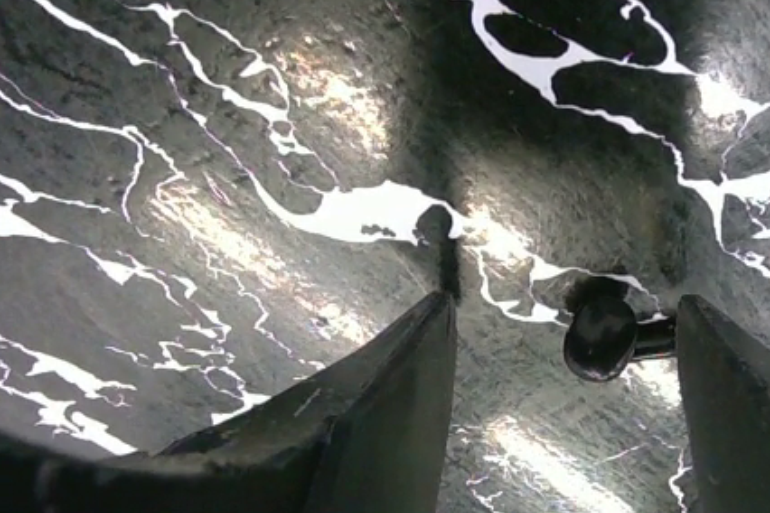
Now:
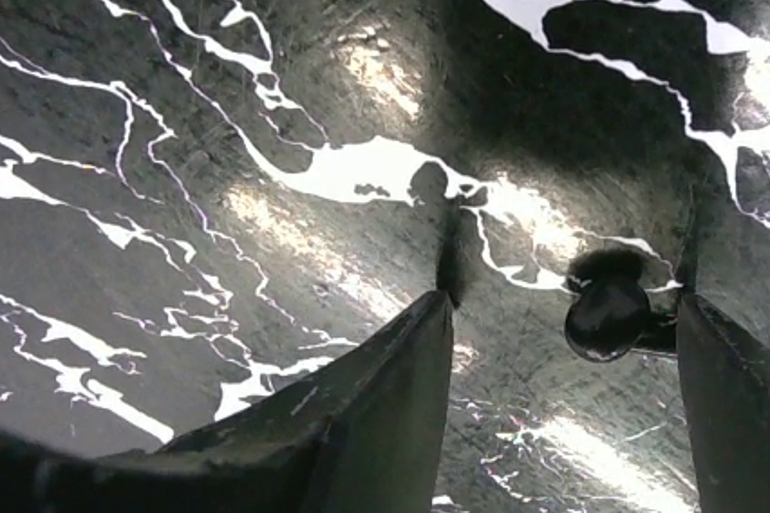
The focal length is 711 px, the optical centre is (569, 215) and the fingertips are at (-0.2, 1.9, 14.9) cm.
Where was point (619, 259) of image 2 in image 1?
[610, 294]
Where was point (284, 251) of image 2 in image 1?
[287, 287]
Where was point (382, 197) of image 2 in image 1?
[387, 237]
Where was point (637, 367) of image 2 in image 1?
[621, 392]
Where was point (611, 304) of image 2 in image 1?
[608, 321]
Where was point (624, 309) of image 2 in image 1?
[620, 324]
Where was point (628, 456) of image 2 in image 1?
[607, 474]
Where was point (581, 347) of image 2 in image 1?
[579, 365]
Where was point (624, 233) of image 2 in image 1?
[616, 271]
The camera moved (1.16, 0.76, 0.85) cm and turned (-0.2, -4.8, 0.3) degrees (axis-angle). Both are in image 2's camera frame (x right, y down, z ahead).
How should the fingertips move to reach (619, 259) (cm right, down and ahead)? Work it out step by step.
In image 1: (610, 294)
Lens distortion: small
With the camera's turn undone = (610, 294) rotated by (0.2, 4.8, -0.3) degrees = (671, 292)
Parallax in x = 671 - 619 = 52 px
Pixels from centre = 671 - 569 = 102 px
Depth = (focal length * move right - pixels from centre * move ahead) / parallax = (711 * 1.16 - 102 * 0.85) / 52 = (824.76 - 86.7) / 52 = 738.06 / 52 = 14.2 cm
Right of the camera = (x - centre x) * depth / focal length = (619 - 569) * 14.2 / 711 = 1.0 cm
Down from the camera = (y - centre y) * depth / focal length = (259 - 215) * 14.2 / 711 = 0.9 cm
Offset = (right, down, depth) - fingertips = (1.0, 0.9, 14.2) - (-0.2, 1.9, 14.9) = (1.2, -1.0, -0.7) cm
Between the fingers? maybe
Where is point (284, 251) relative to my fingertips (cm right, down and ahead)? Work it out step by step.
In image 1: (287, 287)
Lens distortion: small
With the camera's turn undone = (287, 287) rotated by (0.2, 4.8, -0.3) degrees = (354, 284)
Parallax in x = 354 - 284 = 70 px
Pixels from centre = 354 - 569 = -215 px
Depth = (focal length * move right - pixels from centre * move ahead) / parallax = (711 * 1.16 - (-215) * 0.85) / 70 = (824.76 - (-182.75)) / 70 = 1007.51 / 70 = 14.4 cm
Right of the camera = (x - centre x) * depth / focal length = (284 - 569) * 14.4 / 711 = -5.8 cm
Down from the camera = (y - centre y) * depth / focal length = (251 - 215) * 14.4 / 711 = 0.7 cm
Offset = (right, down, depth) - fingertips = (-5.8, 0.7, 14.4) - (-0.2, 1.9, 14.9) = (-5.6, -1.2, -0.5) cm
Between the fingers? no
